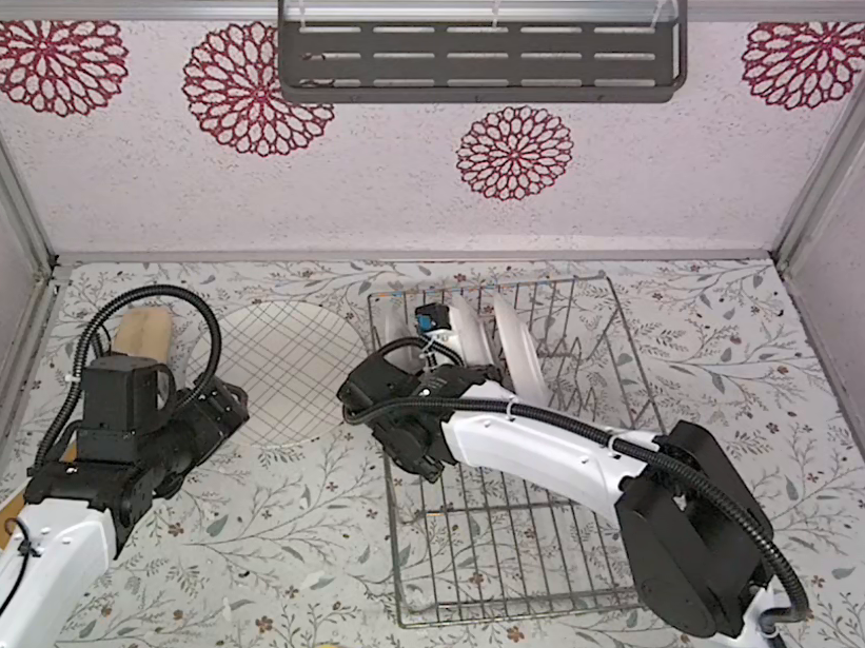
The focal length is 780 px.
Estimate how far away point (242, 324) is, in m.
1.145
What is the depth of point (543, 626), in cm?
87.8
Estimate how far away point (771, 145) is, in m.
1.135
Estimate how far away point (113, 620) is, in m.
0.880
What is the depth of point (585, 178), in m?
1.181
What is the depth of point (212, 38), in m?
0.992
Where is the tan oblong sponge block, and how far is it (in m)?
(143, 332), 1.089 m
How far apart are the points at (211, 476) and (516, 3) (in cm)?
69.4
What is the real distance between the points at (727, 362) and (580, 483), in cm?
64.2
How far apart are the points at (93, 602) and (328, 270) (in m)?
0.577
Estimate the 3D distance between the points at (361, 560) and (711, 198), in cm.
77.0
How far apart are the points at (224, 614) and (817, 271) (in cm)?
100.8
